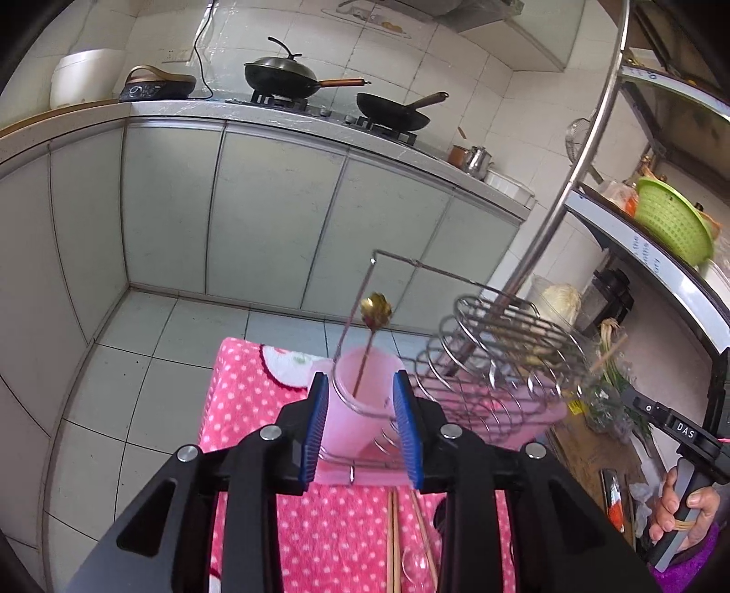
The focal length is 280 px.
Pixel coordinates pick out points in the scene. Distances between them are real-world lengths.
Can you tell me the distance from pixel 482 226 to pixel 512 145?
1.810ft

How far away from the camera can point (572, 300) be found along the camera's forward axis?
0.52m

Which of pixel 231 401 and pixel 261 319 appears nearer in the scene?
pixel 231 401

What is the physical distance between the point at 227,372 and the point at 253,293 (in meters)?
0.78

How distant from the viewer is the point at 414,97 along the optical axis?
1.10 meters

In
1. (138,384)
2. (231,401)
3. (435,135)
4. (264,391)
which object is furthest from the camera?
(435,135)

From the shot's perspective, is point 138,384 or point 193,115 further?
point 138,384

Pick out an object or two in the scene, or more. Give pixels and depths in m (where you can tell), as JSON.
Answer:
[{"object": "pink dotted cloth", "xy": [342, 525], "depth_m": 0.239}, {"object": "gold spoon", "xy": [377, 308], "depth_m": 0.220}, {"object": "wire utensil rack", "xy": [497, 347]}]

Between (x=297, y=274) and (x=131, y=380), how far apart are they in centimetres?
72.2

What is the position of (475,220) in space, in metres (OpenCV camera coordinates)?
(0.433, -0.344, 0.991)

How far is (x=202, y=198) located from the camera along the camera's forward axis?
29.98 inches

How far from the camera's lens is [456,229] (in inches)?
39.57

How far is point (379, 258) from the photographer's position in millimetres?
1043

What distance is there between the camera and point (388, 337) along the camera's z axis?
4.271ft

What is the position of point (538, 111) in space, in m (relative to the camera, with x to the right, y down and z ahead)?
(0.832, -0.940, 0.893)

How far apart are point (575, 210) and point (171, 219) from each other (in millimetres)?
1162

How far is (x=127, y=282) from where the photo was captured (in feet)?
2.87

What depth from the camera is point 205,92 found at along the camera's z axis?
2.723 feet
